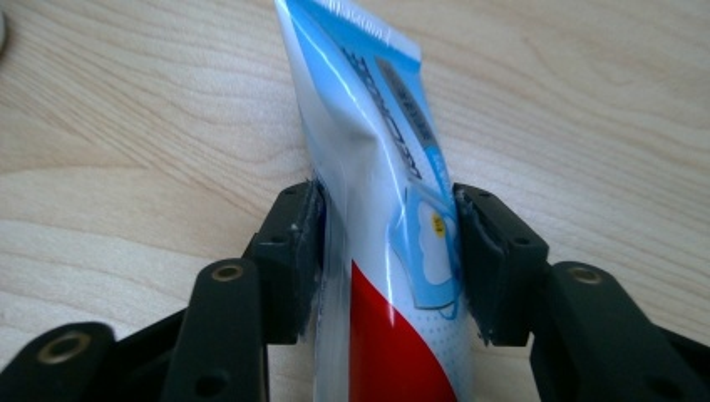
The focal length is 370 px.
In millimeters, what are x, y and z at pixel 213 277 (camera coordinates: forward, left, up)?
(65, 25, -14)

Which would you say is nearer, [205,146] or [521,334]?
[521,334]

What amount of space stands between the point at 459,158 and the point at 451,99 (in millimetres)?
21

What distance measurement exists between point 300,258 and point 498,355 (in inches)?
2.84

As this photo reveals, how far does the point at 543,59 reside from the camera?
0.128 m

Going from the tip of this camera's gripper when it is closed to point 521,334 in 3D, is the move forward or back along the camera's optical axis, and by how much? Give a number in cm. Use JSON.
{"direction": "back", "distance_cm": 4.0}

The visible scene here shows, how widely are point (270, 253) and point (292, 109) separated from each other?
6.6cm

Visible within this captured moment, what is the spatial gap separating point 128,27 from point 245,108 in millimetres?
51

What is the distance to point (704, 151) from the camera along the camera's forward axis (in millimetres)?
123

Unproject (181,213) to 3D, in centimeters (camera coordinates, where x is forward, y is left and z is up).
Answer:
(11.1, 5.3, -0.4)

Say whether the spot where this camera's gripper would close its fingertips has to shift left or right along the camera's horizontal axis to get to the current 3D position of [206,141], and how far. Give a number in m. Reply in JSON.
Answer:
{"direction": "left", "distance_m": 0.056}

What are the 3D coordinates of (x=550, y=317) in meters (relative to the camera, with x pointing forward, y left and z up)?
(0.063, -0.034, -0.020)

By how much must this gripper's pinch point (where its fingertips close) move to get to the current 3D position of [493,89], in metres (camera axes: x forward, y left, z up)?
(0.012, -0.039, 0.045)

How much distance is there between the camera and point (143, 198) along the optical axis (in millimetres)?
111

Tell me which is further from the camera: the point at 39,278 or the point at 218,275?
the point at 39,278

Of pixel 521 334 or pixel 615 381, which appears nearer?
pixel 615 381

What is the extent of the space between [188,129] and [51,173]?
0.043 m

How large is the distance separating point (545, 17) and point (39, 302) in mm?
189

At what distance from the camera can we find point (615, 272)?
0.369 feet

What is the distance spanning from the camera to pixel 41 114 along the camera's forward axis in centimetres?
11.6

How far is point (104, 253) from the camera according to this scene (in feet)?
0.352

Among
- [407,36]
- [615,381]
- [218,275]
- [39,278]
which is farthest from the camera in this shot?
[407,36]

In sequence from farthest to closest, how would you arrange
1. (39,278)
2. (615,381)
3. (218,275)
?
1. (39,278)
2. (218,275)
3. (615,381)

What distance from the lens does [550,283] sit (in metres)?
0.066

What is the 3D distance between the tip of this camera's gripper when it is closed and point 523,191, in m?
0.047

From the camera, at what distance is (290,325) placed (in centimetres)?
7.0

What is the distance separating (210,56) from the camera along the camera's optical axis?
12.3 cm
